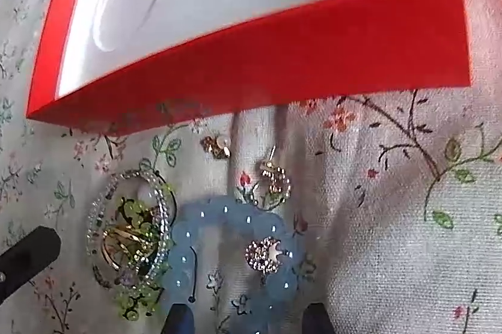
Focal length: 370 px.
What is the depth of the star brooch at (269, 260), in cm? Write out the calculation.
True size ≈ 1.5 cm
Edge pixels: (255, 241), (277, 271)
Size in pixels = sqrt((277 - 255)^2 + (271 - 241)^2) = 37 px
Distance = focal length * true size / size in pixels = 370 * 1.5 / 37 = 15.0 cm
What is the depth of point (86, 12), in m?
0.160
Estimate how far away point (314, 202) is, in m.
0.128
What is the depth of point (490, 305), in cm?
9.1
